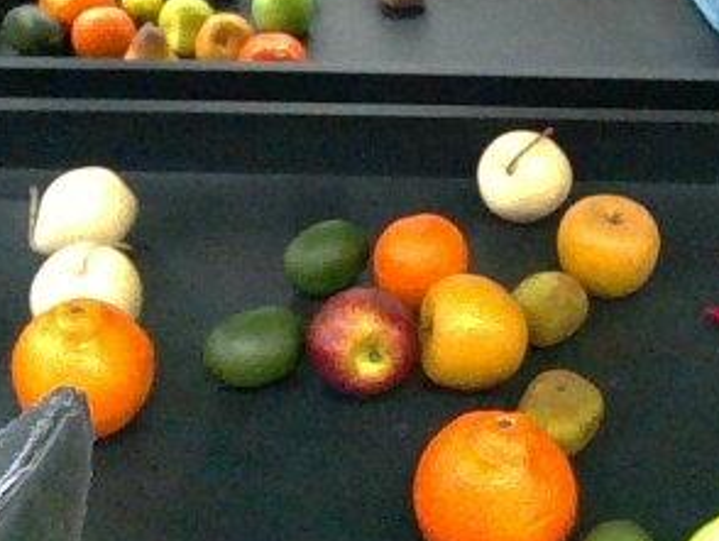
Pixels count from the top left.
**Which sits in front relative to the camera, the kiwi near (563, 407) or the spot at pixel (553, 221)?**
kiwi near (563, 407)

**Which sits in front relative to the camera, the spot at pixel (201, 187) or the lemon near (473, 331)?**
lemon near (473, 331)

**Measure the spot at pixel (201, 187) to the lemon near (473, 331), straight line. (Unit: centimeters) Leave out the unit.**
38.8

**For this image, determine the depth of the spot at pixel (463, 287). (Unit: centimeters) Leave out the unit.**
72.5

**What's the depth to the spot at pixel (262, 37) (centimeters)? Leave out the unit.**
117.4

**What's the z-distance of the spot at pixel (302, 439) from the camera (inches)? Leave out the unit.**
27.6

